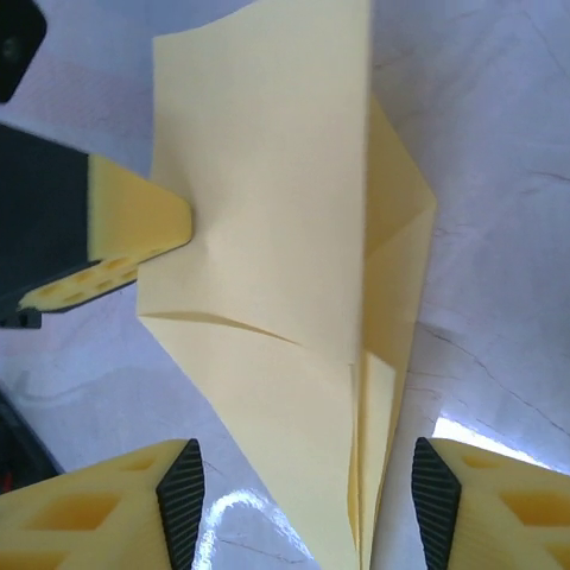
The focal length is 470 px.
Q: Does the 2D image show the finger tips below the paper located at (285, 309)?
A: yes
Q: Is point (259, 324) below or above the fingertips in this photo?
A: above
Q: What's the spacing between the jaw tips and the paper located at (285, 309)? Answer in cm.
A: around 6.7 cm
